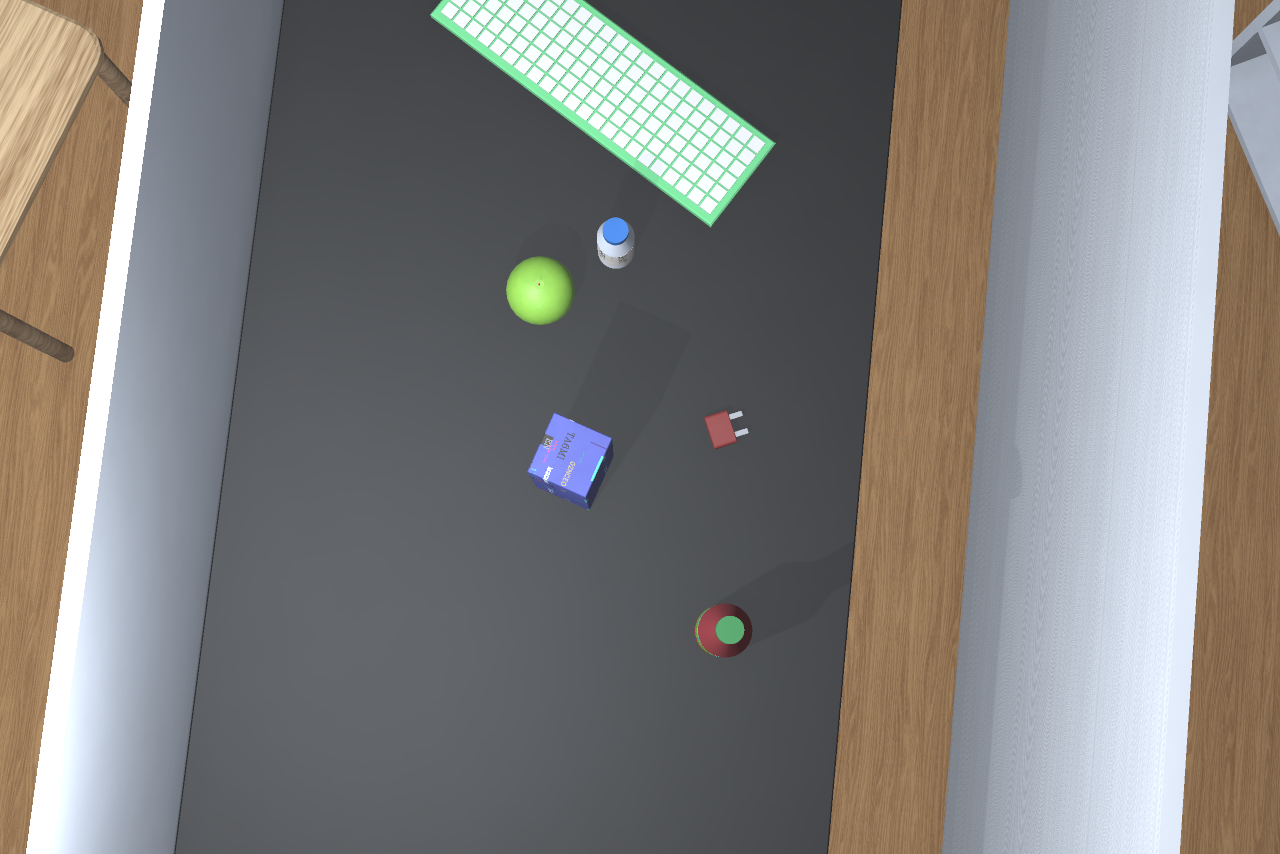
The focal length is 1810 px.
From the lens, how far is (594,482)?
201.2cm

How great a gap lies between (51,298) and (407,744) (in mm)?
1154

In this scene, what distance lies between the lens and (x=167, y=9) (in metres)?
1.756

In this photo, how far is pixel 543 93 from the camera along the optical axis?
2215 millimetres

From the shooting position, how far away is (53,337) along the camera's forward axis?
9.131 ft

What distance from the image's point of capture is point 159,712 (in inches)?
78.62

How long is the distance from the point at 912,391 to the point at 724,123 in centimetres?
80.5

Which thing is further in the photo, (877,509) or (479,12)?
(877,509)

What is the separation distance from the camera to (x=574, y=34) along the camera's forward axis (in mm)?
2221

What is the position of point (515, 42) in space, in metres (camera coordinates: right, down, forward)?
(-0.152, -0.471, 2.219)

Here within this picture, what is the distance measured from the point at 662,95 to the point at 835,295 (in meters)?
0.323

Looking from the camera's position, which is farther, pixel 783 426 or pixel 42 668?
pixel 42 668

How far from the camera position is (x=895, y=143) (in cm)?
292.3

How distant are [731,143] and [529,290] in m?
0.314

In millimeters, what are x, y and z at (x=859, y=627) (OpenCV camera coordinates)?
(343, 313, 2832)

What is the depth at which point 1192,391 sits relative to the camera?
5.744ft

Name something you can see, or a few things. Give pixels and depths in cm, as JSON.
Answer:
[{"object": "keyboard", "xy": [617, 95], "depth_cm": 221.2}, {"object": "plug", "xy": [723, 428], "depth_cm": 216.9}]
